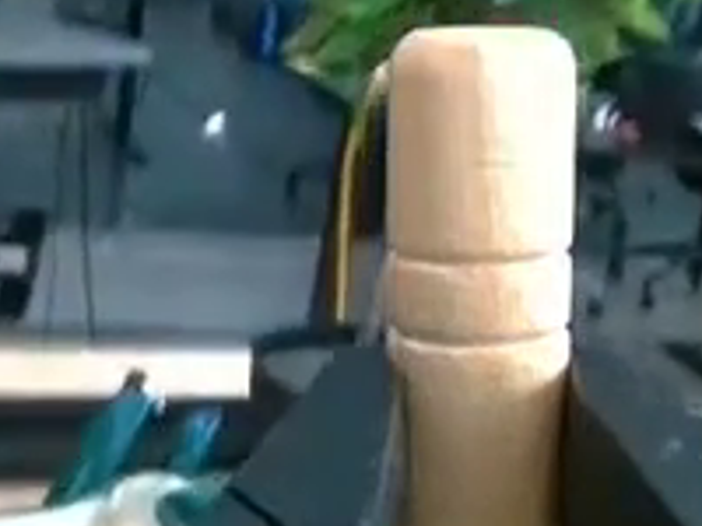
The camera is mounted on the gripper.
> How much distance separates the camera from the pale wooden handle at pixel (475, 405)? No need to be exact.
about 0.1 m
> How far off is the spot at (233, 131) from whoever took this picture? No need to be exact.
about 4.0 m
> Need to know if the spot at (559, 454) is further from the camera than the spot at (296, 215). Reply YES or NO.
NO
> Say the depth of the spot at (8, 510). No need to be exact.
about 0.6 m
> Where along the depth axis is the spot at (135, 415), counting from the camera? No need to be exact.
about 0.4 m
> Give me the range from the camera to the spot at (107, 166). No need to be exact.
about 4.0 m
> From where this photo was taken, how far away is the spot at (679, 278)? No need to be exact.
about 4.3 m
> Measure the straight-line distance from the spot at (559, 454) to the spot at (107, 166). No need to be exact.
about 4.0 m
